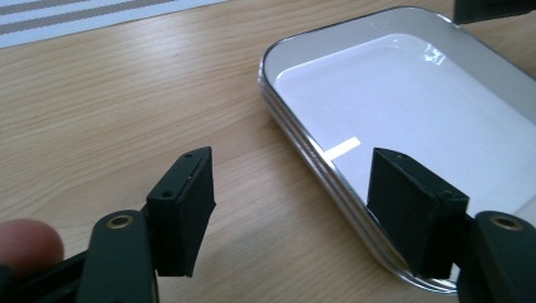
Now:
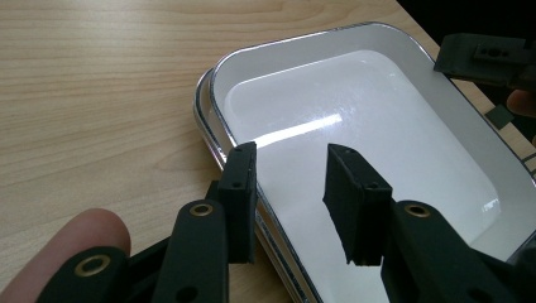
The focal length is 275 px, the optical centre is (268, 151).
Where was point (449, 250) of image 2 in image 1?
on the gripper
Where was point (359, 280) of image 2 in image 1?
hidden
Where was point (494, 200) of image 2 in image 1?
out of view
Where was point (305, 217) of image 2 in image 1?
hidden
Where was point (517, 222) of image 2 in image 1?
out of view
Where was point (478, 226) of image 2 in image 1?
out of view
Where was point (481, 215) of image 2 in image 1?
out of view
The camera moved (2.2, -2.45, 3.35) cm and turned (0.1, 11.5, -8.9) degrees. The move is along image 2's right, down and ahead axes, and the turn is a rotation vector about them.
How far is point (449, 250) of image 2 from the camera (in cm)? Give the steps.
Match in image 1: it moves with the camera, so can't triangulate
Depth by eye: about 5.4 cm
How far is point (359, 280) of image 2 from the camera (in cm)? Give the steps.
Match in image 1: hidden, so can't triangulate
Depth by eye: about 12.2 cm
